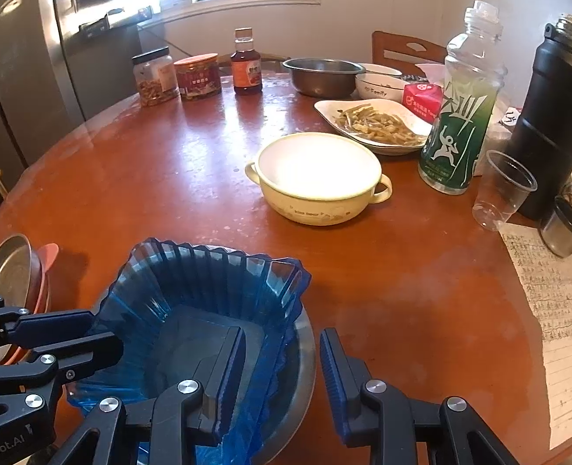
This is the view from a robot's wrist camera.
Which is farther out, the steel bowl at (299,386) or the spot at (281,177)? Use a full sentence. Comparing the spot at (281,177) and the steel bowl at (299,386), the more distant object is the spot at (281,177).
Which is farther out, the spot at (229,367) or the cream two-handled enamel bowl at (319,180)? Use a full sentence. Comparing the cream two-handled enamel bowl at (319,180) and the spot at (229,367), the more distant object is the cream two-handled enamel bowl at (319,180).
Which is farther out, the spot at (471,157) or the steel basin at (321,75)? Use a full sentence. Comparing the steel basin at (321,75) and the spot at (471,157), the more distant object is the steel basin at (321,75).
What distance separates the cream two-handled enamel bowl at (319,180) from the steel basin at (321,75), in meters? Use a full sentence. As the crow flies, the cream two-handled enamel bowl at (319,180) to the steel basin at (321,75) is 0.300 meters.
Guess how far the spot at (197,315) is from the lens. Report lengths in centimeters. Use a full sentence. The z-distance from the camera to the spot at (197,315) is 16.5 centimeters.
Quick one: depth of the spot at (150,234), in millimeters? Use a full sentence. Measured from the camera, the spot at (150,234) is 244 millimeters away.
